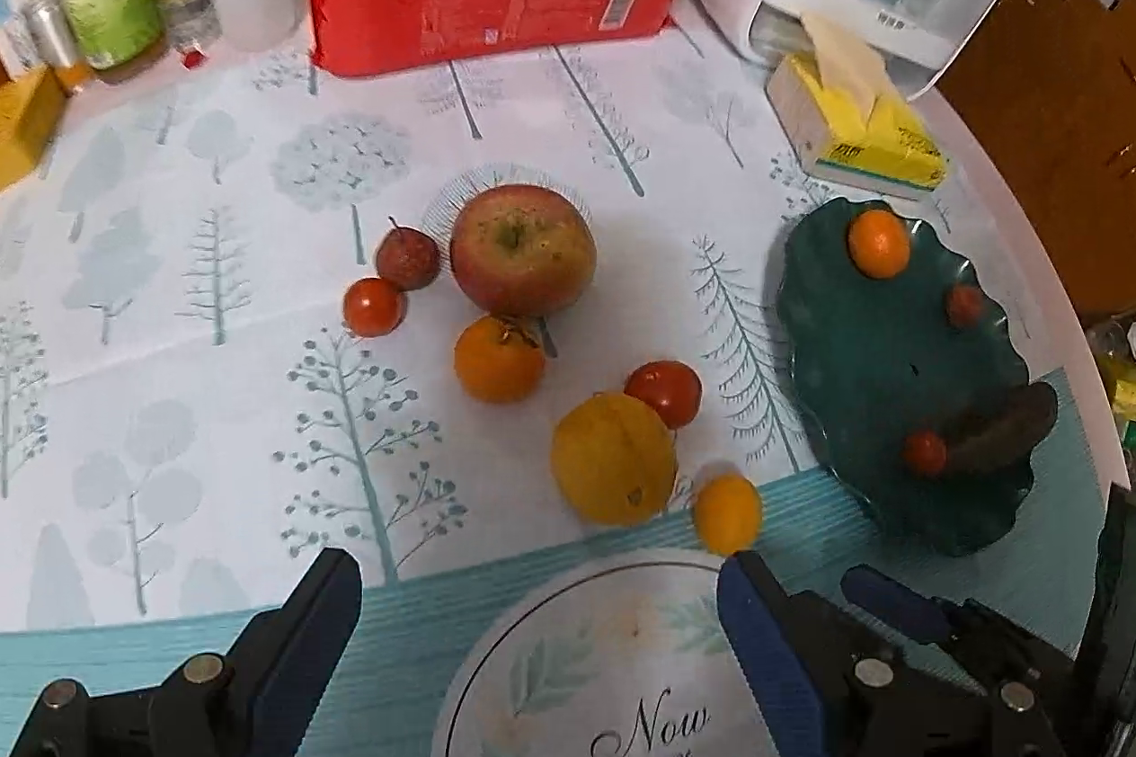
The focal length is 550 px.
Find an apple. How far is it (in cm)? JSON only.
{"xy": [523, 248], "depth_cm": 22.8}
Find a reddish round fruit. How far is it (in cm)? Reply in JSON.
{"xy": [668, 386], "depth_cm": 24.5}
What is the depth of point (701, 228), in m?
0.313
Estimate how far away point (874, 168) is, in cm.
33.0
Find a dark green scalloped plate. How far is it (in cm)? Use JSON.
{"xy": [883, 369], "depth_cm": 29.2}
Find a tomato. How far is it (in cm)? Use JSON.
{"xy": [922, 450], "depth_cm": 25.7}
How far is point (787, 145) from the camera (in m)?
0.357
